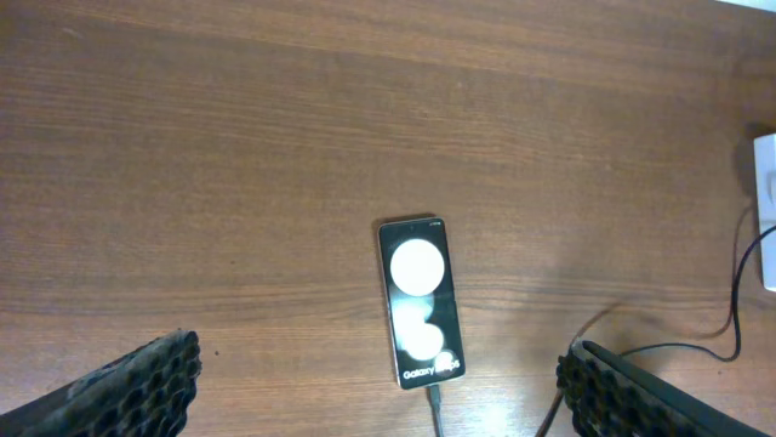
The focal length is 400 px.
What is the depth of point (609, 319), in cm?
45.4
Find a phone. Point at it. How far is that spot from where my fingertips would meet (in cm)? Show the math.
Where the fingertips would meet: at (384, 358), depth ≈ 9.5 cm
Phone: at (429, 362), depth ≈ 39.5 cm
Ahead = object depth − fingertip depth = 39.5 − 9.5 = 30.0 cm
Right of the fingertips ≈ 4.2 cm
Down from the fingertips ≈ 11.0 cm
Distance = √(ahead² + right² + down²) = √(30.0² + 4.2² + 11.0²) = 32.2 cm
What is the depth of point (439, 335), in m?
0.40
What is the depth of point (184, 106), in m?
0.37
